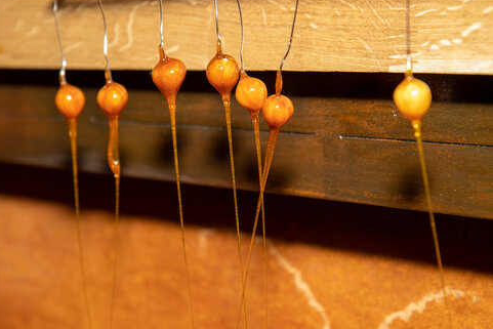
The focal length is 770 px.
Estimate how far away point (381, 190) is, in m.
0.43
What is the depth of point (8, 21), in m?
0.50
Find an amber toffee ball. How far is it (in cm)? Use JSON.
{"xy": [412, 97], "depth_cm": 35.0}
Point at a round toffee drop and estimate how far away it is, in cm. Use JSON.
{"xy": [168, 76], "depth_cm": 39.1}
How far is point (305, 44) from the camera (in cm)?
41.1
